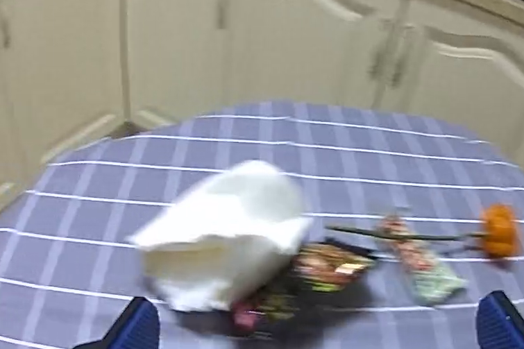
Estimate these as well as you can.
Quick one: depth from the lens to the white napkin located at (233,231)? 20.7cm.
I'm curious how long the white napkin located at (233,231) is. 9.8cm.
